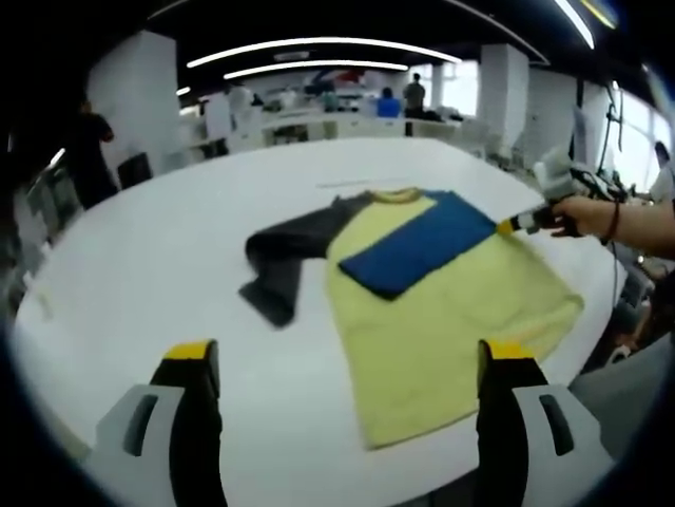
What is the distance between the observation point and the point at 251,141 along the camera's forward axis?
1.97 meters

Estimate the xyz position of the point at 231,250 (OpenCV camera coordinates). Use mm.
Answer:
(-188, 5, 335)

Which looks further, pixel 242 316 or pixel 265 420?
pixel 242 316

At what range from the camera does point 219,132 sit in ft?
6.09

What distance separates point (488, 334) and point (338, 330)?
171 mm

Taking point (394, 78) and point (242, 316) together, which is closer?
point (242, 316)

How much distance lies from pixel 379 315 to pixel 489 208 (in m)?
0.40

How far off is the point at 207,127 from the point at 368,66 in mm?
5296

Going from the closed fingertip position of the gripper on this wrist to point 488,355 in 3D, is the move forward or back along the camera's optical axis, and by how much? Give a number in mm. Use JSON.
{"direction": "back", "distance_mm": 49}

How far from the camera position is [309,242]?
1.057ft

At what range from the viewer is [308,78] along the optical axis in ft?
15.89

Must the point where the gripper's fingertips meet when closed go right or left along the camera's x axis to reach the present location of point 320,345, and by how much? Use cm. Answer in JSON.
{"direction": "left", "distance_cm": 2.3}

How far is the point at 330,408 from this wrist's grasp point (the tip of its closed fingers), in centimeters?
9.3

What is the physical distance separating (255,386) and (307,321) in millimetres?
91

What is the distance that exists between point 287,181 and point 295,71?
6.32 m

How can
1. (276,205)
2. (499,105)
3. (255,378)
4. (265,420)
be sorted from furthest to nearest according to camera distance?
(499,105)
(276,205)
(255,378)
(265,420)

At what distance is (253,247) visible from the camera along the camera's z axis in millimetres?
303

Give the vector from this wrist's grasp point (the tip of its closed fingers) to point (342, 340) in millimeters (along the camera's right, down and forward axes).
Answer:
(-1, 43, 90)

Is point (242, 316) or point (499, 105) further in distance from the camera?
point (499, 105)

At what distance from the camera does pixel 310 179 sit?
573 millimetres

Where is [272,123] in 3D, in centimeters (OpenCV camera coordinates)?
(-79.8, -135.9, 208.7)

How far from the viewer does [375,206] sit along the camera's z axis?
1.411 feet

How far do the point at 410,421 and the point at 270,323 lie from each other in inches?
6.89

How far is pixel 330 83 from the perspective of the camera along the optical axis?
4985 mm

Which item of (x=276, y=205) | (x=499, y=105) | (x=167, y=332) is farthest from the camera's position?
(x=499, y=105)

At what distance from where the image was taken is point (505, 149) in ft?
9.15

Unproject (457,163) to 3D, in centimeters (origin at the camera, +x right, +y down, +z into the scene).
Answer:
(42.1, -32.0, 73.2)
